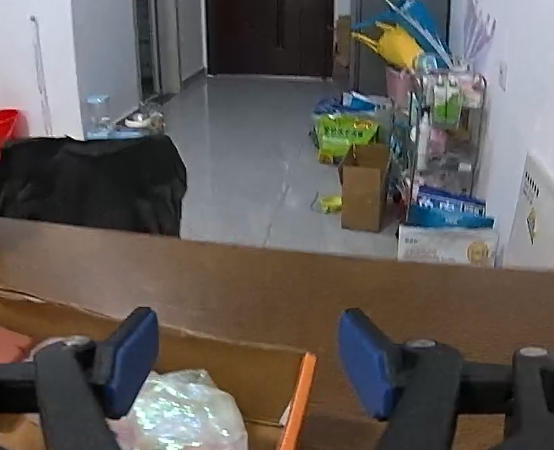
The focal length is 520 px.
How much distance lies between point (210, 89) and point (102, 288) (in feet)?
13.108

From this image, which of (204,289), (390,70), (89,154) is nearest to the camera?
(204,289)

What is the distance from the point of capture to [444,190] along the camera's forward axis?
5.984ft

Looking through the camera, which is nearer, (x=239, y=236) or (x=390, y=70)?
(x=239, y=236)

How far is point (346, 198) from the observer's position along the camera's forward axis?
205.3 cm

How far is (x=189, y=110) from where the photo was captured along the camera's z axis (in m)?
3.686

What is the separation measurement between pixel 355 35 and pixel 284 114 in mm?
1083

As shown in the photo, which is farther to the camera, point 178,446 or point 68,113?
point 68,113

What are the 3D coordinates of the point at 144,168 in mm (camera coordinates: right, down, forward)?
(-296, -125, 1127)

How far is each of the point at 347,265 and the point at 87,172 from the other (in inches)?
32.86

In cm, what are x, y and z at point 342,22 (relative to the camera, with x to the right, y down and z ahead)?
(54.9, -165.4, 399.6)

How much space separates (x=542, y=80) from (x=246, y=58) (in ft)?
12.139

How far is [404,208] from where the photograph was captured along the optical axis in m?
2.117

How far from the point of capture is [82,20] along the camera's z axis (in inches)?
99.50

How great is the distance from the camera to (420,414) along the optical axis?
0.073 metres

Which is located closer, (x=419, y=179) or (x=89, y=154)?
(x=89, y=154)

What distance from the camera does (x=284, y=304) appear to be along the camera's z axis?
437mm

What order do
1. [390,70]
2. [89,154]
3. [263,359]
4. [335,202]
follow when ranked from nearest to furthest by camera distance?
[263,359]
[89,154]
[335,202]
[390,70]

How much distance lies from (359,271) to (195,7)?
4.310 m

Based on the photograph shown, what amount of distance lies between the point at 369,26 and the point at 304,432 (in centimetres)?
253.6

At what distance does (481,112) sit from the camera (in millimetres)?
1752

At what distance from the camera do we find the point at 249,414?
315 mm

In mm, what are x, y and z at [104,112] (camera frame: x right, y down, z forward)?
(-1018, -659, 2884)
